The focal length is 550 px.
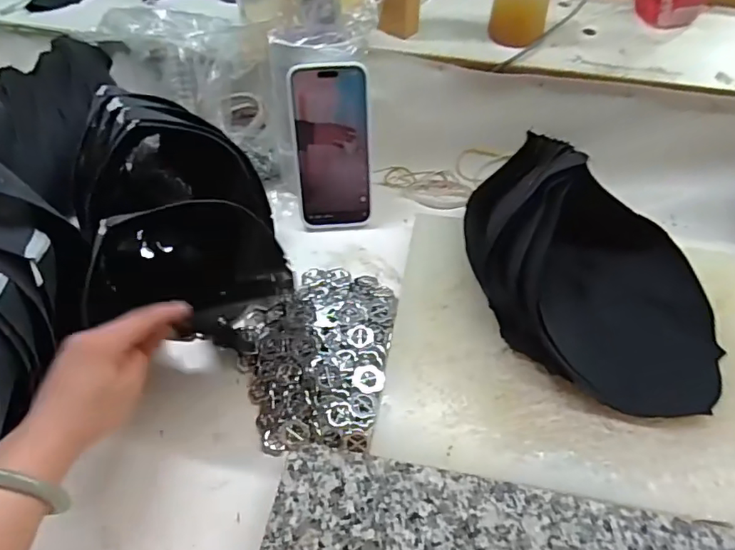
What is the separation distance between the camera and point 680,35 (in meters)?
0.683

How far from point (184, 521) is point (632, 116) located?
624mm

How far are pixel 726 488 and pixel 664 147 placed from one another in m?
0.392

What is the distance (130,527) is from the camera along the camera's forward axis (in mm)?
415

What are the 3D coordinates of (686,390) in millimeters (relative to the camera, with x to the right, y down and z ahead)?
(265, 97, 461)

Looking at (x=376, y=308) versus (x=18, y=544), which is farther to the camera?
(x=376, y=308)

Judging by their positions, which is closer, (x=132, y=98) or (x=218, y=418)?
(x=218, y=418)

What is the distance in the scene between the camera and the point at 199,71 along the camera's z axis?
63.8cm

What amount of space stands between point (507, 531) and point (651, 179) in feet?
1.526

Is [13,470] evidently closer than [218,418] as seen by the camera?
Yes

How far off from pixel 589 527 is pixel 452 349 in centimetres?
17.4

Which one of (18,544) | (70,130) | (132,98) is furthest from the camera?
(70,130)

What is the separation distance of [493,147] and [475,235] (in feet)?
0.674

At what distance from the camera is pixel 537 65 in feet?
2.127

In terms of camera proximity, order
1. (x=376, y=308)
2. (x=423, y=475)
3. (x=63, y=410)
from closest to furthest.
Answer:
(x=63, y=410) → (x=423, y=475) → (x=376, y=308)

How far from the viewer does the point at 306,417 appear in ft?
1.523

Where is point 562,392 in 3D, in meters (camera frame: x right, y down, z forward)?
(0.165, 0.100, 0.464)

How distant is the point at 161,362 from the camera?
0.516 meters

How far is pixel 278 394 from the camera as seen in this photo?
1.584 feet

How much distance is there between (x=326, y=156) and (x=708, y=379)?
411 millimetres

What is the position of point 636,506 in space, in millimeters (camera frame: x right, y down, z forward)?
(200, 173, 405)

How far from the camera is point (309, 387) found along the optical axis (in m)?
0.481

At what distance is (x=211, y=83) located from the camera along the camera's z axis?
2.114ft
